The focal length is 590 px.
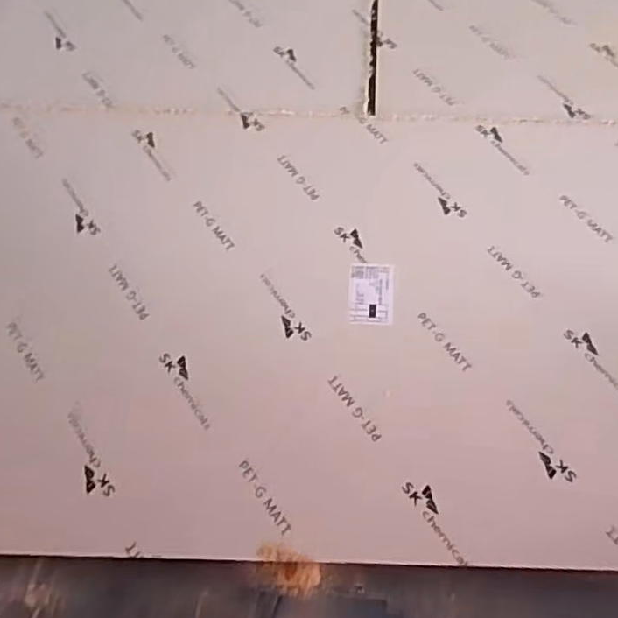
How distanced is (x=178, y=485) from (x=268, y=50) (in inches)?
19.04

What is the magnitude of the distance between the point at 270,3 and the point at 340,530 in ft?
1.985

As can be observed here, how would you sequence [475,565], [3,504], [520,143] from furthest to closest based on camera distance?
[520,143]
[3,504]
[475,565]

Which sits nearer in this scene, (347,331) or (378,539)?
(378,539)

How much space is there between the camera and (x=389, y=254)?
0.565 meters

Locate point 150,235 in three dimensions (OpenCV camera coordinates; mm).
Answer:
(-152, -74, 601)

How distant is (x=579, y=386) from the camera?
0.496 m

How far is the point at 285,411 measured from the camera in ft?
1.695

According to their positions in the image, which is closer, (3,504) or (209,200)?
(3,504)

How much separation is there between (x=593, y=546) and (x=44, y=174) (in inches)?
24.50

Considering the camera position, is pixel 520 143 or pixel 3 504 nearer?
pixel 3 504

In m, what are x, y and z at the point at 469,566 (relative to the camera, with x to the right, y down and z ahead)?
(0.124, 0.195, 0.458)

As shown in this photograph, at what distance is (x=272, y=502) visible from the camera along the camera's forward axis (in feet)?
1.611

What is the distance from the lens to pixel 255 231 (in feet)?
1.934

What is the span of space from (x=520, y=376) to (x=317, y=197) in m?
0.263

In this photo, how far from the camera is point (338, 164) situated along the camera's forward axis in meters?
0.616

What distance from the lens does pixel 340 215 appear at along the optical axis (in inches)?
23.17

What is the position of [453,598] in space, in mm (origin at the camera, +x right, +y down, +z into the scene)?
(112, 219, 462)

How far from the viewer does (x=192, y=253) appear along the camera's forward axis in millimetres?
587

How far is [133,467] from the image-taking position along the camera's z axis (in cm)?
51.7

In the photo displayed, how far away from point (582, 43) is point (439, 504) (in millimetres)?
555

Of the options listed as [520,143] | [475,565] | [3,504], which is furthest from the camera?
[520,143]

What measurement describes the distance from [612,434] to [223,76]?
547 mm
